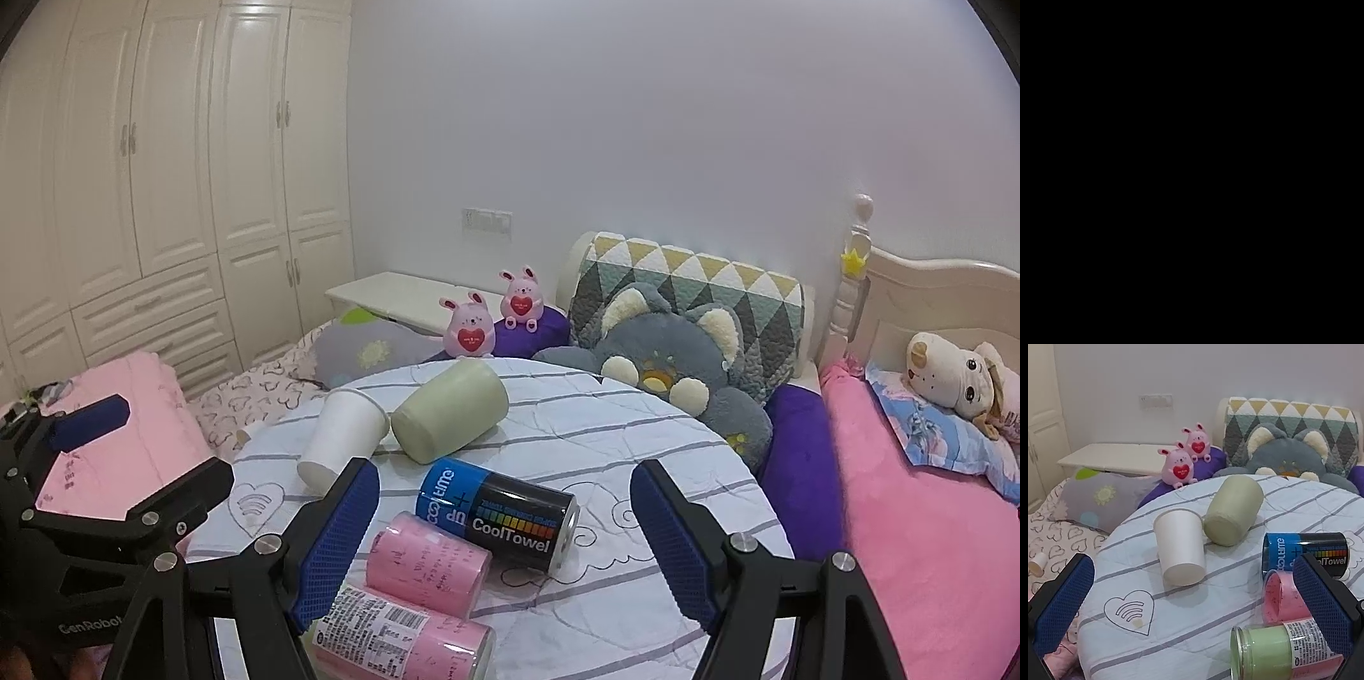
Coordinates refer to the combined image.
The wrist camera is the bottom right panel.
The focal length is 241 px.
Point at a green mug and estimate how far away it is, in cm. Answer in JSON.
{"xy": [1232, 516], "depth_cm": 33.5}
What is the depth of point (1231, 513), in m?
0.34
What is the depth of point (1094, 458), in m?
1.48
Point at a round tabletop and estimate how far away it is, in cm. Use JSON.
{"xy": [1181, 669], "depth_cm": 18.8}
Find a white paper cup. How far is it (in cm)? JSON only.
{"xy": [1179, 547], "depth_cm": 28.7}
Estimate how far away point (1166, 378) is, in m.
1.34
